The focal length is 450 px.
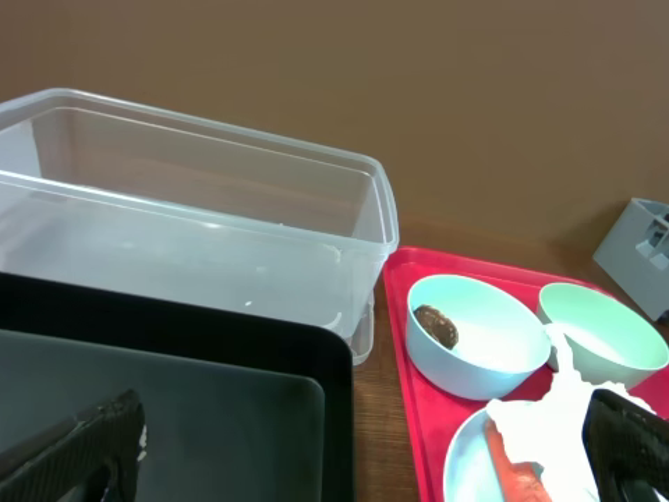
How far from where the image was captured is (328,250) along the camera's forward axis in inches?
12.17

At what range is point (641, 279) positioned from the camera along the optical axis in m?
0.555

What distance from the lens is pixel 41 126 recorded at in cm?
41.1

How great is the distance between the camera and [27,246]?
330mm

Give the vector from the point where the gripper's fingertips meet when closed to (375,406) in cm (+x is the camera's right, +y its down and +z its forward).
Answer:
(2.4, 7.8, 23.0)

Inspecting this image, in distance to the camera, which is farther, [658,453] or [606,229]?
[606,229]

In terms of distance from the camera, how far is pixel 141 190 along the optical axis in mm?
480

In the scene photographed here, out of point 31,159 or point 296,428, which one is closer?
point 296,428

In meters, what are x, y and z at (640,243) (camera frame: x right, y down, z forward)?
(0.409, -0.010, 0.571)

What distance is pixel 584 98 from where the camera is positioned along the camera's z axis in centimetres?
55.1

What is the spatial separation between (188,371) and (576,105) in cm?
54.6

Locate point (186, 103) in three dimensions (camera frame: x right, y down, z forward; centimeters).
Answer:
(-17.9, -17.9, 56.4)

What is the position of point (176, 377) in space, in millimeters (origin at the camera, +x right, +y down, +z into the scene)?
(-105, 84, 309)

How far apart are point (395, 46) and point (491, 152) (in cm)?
18.7

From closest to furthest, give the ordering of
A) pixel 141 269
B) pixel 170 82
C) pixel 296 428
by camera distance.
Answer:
pixel 296 428 → pixel 141 269 → pixel 170 82

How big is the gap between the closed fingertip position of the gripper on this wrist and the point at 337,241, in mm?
213

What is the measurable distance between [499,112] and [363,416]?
0.427 meters

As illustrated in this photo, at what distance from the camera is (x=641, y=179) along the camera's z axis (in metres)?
0.607

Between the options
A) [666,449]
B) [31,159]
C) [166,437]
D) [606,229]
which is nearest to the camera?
[666,449]

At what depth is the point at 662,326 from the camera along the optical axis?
20.21 inches

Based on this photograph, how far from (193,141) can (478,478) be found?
0.382 m

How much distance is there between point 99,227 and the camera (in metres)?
0.309

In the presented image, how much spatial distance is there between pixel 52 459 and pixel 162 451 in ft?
0.706

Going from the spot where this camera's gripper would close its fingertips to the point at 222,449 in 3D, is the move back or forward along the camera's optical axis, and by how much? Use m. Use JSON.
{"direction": "forward", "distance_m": 0.176}

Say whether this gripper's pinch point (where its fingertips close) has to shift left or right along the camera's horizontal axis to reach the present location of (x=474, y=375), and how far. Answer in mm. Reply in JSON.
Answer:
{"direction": "right", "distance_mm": 94}

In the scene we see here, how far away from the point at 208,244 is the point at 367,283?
114 millimetres
